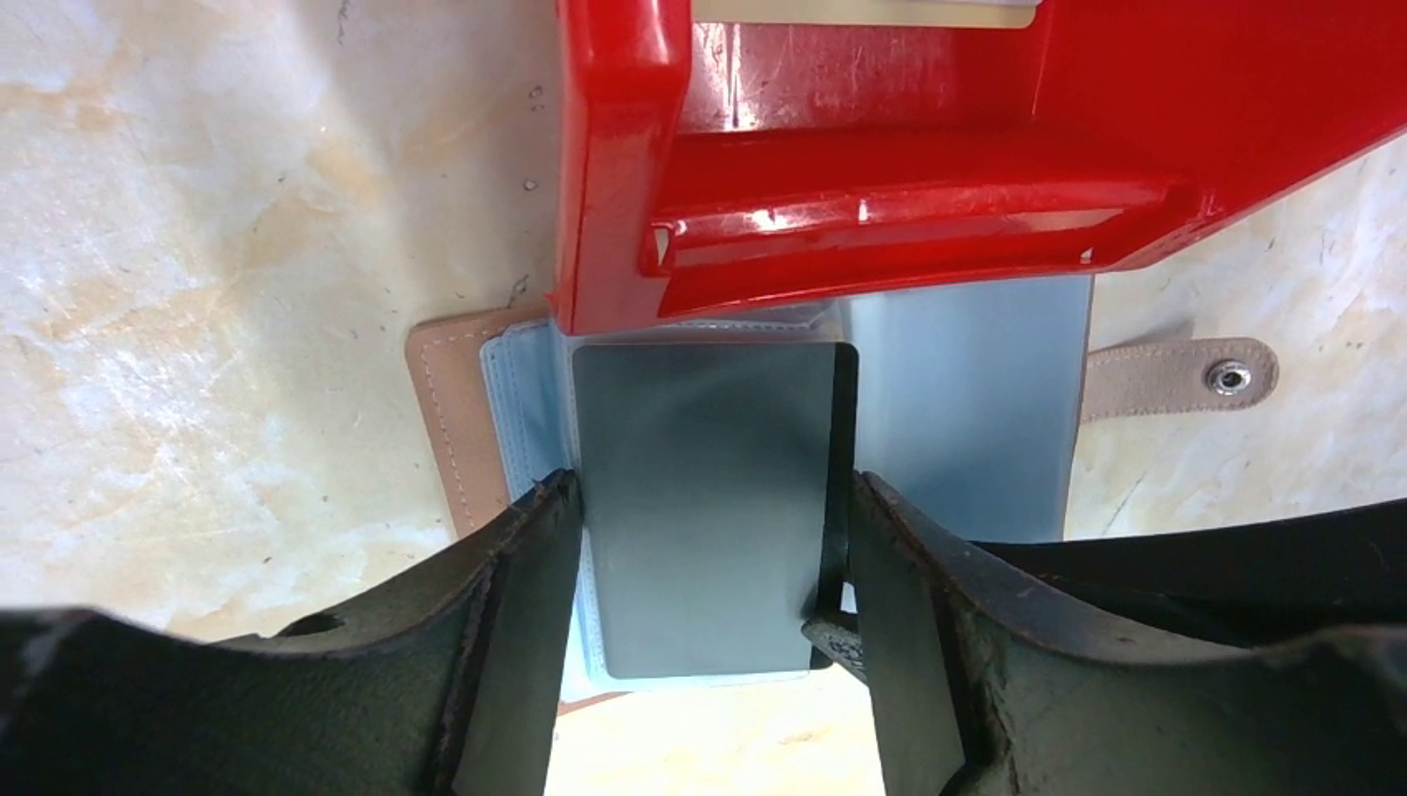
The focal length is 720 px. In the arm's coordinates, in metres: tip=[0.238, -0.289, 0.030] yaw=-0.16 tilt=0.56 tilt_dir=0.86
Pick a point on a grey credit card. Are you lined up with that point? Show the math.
Grey credit card: pixel (715, 422)
Spot straight below the gripper: (715, 490)
Gap right in the picture ≈ -0.001 m
Gap up in the picture ≈ 0.018 m
Picture right, in the arm's axes = (cos(yaw), sin(yaw)) = (cos(-0.16), sin(-0.16)) = (0.987, -0.159)
Picture up, in the arm's axes = (-sin(yaw), cos(yaw)) = (0.159, 0.987)
Move = gap right × picture right + gap up × picture up = -0.001 × (0.987, -0.159) + 0.018 × (0.159, 0.987) = (0.002, 0.018) m
Goal = tip + move = (0.238, -0.289) + (0.002, 0.018) = (0.240, -0.271) m
Length of the move = √(0.002² + 0.018²) = 0.018 m
Lined up (within 0.02 m)? 0.018 < 0.02, so yes
